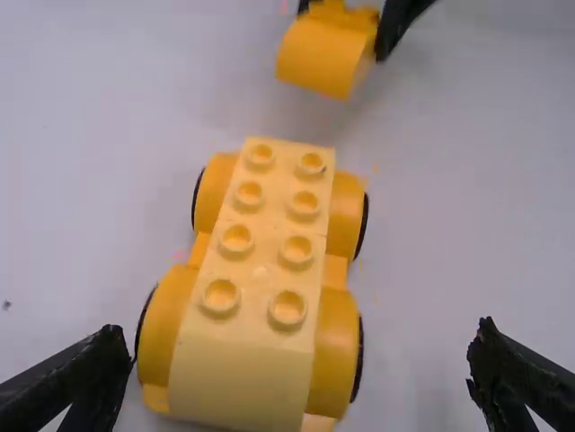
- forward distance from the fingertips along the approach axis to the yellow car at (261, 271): 0.9 cm
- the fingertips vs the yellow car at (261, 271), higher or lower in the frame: lower
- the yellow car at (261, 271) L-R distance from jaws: left 0.9 cm
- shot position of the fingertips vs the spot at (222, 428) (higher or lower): higher
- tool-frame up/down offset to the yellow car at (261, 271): up 1.9 cm
